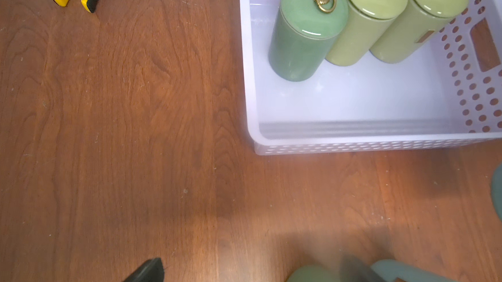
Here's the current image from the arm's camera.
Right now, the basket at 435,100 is 14.9 inches from the gripper tips.
